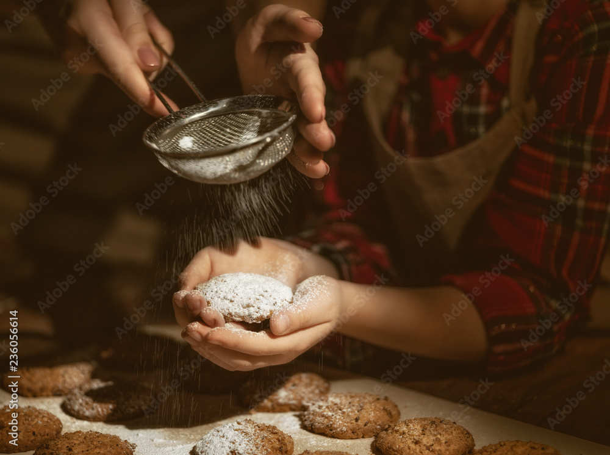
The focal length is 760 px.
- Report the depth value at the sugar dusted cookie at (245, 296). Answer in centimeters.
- 48.0 centimeters
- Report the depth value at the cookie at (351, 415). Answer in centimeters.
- 48.8 centimeters
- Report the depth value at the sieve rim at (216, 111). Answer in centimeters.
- 48.8 centimeters
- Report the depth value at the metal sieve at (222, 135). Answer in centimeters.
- 47.3 centimeters
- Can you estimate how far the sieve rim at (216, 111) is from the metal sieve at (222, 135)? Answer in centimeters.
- 2.4 centimeters
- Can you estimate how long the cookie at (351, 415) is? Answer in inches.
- 2.5 inches
